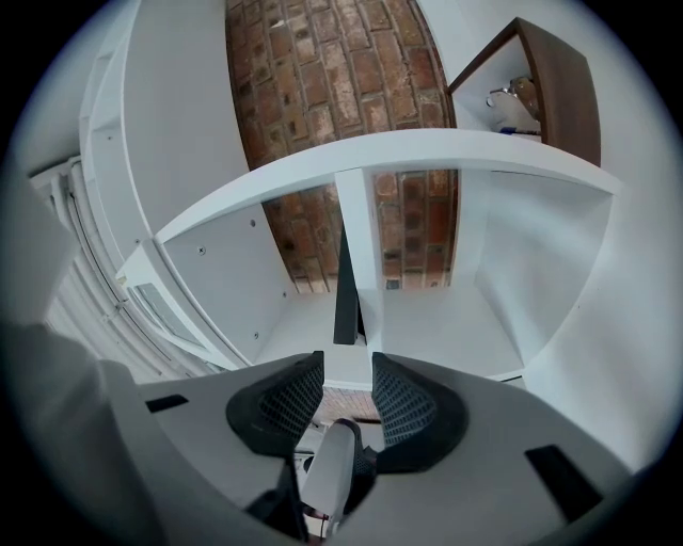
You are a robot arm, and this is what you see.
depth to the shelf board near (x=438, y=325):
26.5 centimeters
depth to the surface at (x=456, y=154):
5.7 centimeters
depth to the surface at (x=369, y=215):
8.7 centimeters
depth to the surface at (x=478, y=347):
20.4 centimeters
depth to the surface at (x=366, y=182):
8.1 centimeters
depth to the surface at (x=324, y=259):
46.5 centimeters
